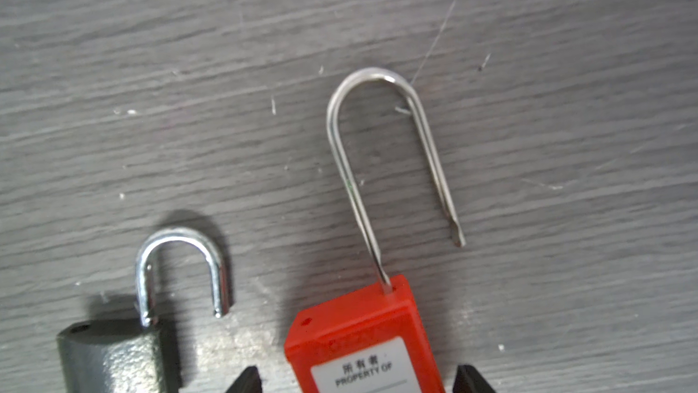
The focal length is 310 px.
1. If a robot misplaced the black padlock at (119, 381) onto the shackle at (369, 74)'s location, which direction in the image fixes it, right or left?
left
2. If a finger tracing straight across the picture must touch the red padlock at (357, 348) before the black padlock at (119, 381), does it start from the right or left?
right
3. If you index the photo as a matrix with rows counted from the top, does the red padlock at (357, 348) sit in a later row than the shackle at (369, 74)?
yes
